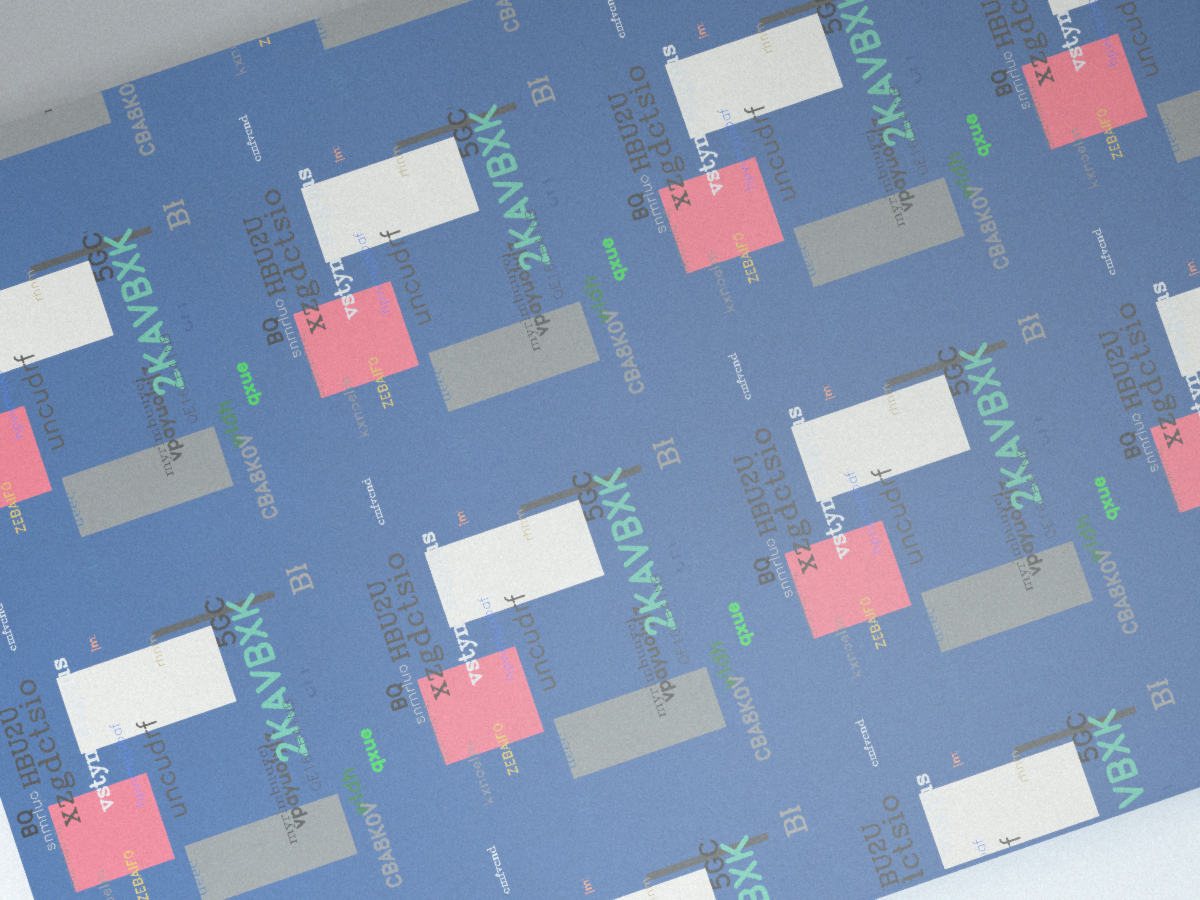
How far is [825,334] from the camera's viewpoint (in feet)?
2.213

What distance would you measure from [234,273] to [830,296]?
0.322ft

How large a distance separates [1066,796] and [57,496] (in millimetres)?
172

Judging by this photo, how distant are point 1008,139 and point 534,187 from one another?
7.9 centimetres

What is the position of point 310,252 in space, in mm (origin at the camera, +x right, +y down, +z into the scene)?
(-48, -33, 676)

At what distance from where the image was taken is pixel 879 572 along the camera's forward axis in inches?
26.44

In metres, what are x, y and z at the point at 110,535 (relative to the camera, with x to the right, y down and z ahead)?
(-0.080, 0.014, 0.672)

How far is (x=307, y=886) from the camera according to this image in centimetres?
66.7

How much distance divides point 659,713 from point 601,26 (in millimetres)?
114

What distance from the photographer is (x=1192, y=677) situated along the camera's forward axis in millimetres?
670

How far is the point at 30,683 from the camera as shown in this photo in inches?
26.38

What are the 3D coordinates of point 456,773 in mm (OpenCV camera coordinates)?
(-23, 53, 669)

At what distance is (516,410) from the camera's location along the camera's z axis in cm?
67.4

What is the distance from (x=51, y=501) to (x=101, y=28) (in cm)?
9.1

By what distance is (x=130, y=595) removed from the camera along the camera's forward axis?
0.671 meters

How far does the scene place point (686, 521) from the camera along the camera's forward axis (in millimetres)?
672

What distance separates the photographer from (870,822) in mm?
668

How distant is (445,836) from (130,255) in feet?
0.356
